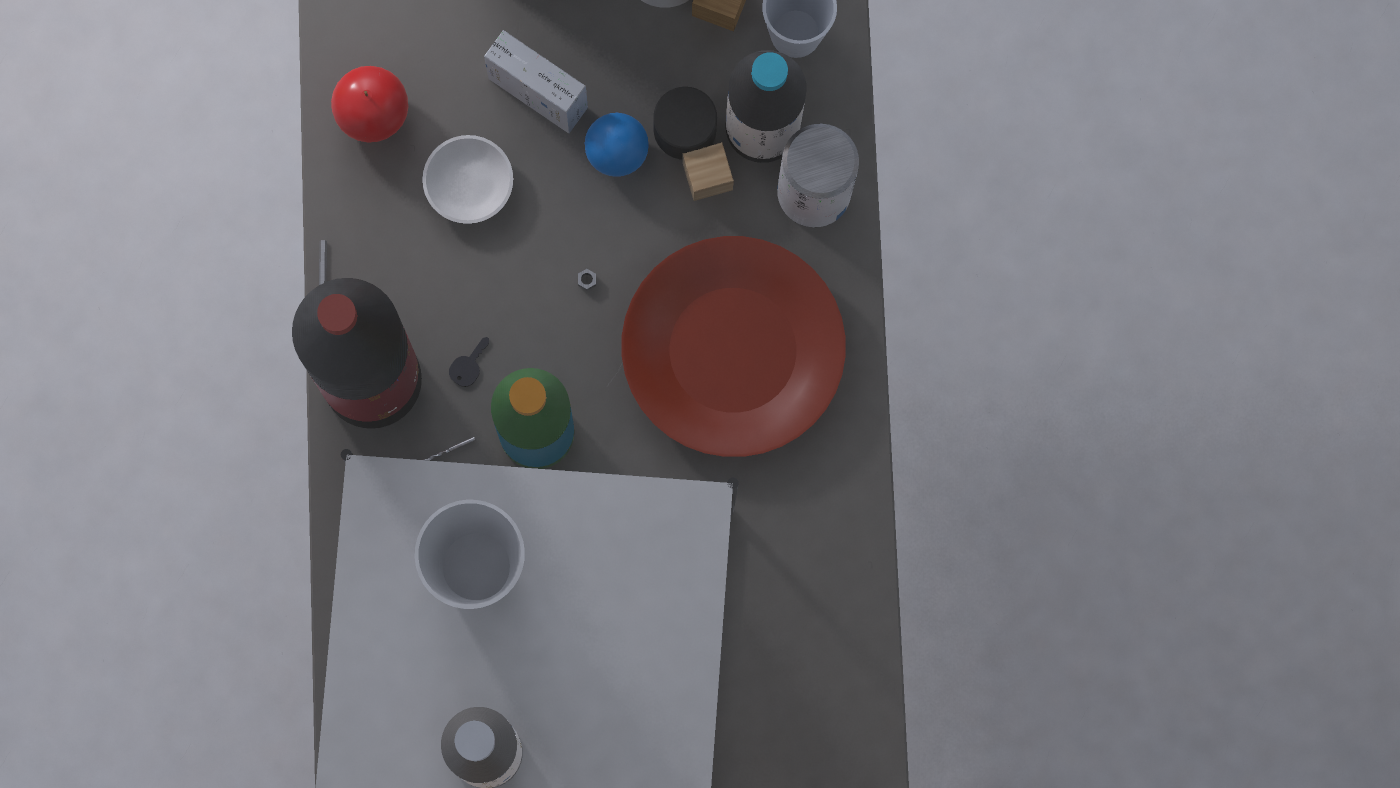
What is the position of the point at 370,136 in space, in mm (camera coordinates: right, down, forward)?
(-291, -227, 2782)

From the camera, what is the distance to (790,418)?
2771 mm

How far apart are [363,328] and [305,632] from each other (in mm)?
1088

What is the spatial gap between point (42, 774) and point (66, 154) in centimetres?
70.8

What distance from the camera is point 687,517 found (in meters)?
2.59

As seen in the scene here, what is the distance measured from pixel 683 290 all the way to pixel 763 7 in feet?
0.85

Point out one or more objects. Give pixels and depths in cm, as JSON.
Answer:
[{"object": "bottle", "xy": [357, 352], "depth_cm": 252.3}, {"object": "plate", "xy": [733, 346], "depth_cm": 279.3}]

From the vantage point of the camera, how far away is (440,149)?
2805 mm

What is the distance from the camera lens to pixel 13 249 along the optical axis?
360.6 cm

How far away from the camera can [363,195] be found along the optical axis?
281.5cm

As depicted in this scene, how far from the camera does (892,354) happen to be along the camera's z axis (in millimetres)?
3598

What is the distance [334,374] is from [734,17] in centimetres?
52.6

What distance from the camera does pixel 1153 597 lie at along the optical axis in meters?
3.56

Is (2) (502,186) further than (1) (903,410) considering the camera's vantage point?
No

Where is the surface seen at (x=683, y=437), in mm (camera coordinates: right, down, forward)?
(-14, 38, 2760)

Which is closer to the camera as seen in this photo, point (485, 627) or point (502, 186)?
point (485, 627)

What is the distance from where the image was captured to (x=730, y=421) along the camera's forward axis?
2778 millimetres

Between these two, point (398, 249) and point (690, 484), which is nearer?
point (690, 484)
